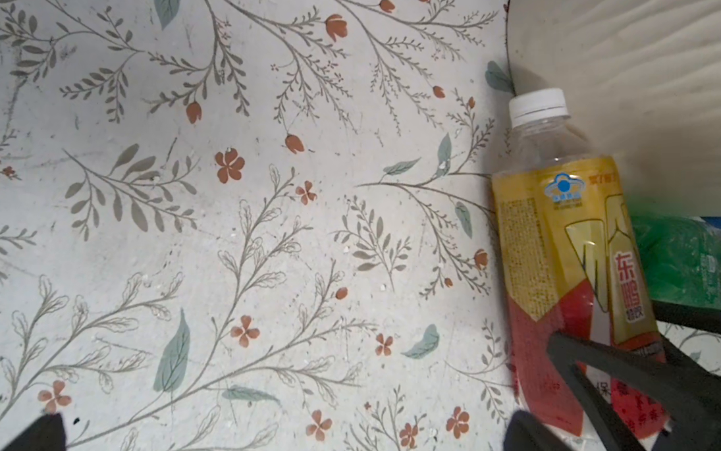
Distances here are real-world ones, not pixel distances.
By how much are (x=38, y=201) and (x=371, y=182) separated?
17.5cm

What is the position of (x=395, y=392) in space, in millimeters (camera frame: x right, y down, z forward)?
(17, 87, 268)

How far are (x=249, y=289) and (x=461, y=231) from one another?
5.68 inches

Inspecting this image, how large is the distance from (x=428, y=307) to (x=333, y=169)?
3.85 inches

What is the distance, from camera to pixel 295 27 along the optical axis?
0.24 meters

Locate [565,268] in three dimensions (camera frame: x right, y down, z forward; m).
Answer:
(0.111, 0.021, 0.276)

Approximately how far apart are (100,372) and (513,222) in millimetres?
242

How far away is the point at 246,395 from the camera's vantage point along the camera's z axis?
222mm

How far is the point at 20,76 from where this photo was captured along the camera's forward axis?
171 mm

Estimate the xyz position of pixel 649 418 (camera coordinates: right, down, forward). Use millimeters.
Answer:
(147, 92, 272)

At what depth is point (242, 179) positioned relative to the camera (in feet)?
0.74

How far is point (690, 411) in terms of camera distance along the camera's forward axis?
212mm

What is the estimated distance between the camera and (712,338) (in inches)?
17.19

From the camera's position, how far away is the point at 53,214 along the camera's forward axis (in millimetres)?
177

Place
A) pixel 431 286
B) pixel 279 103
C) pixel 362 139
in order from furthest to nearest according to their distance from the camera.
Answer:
1. pixel 431 286
2. pixel 362 139
3. pixel 279 103

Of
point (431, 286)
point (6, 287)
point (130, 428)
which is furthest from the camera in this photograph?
point (431, 286)

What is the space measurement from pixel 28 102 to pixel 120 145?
43 millimetres

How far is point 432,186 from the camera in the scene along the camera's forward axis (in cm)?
29.1

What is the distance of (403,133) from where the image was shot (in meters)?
0.28

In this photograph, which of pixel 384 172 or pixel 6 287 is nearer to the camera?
pixel 6 287

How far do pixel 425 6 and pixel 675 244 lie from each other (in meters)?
0.23

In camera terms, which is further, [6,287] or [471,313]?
[471,313]

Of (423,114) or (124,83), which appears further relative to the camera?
(423,114)
